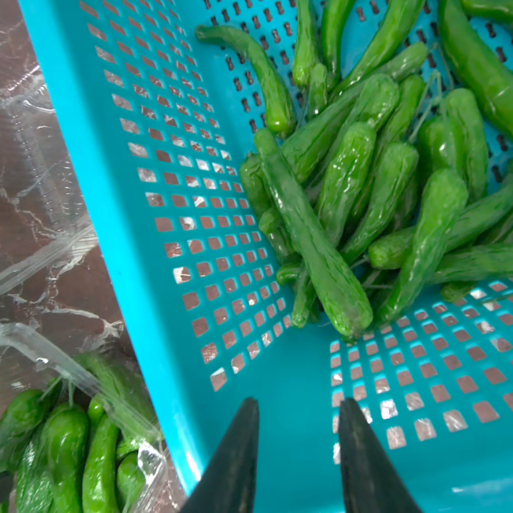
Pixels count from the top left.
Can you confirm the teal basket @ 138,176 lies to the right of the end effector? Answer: Nope
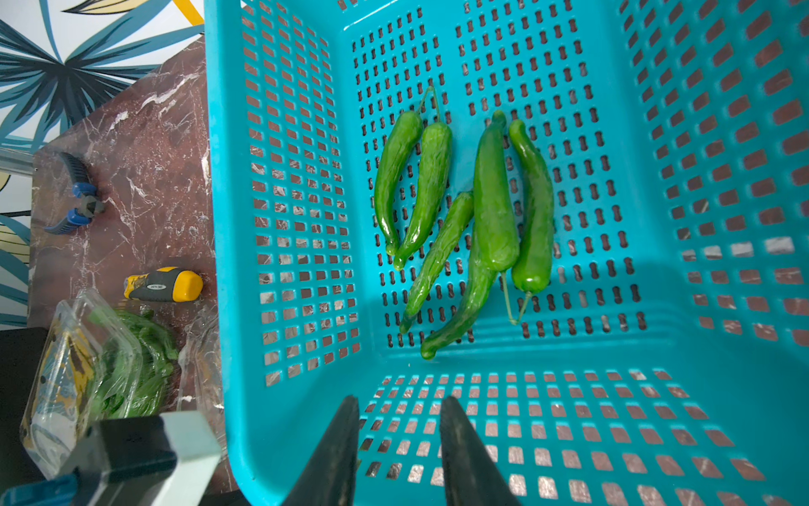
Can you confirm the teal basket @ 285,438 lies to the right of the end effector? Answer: Nope
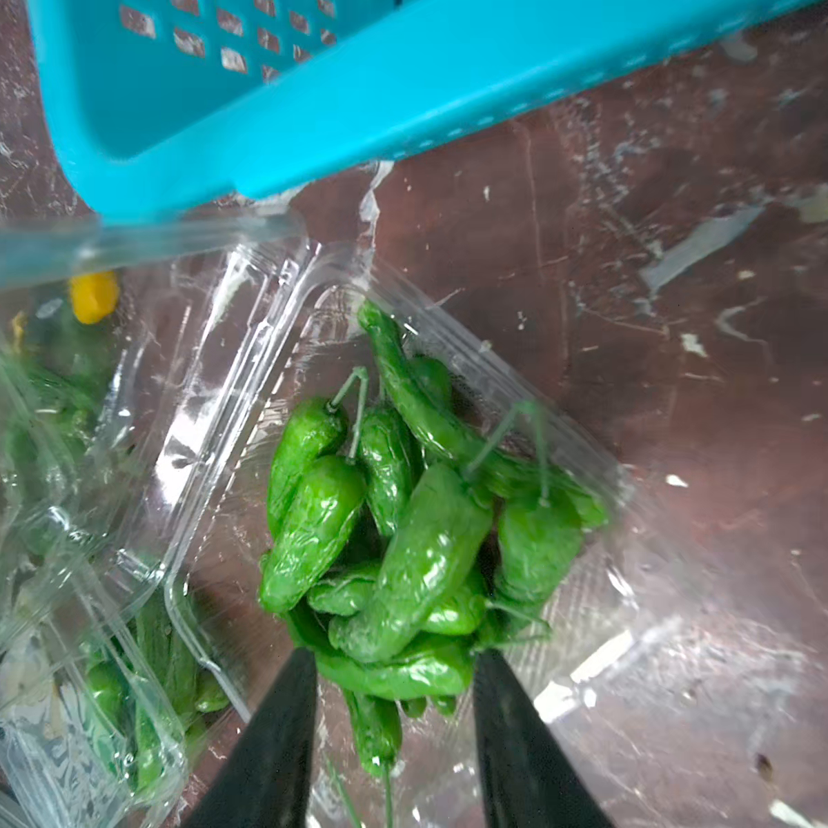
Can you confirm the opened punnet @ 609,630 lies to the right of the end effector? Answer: Yep
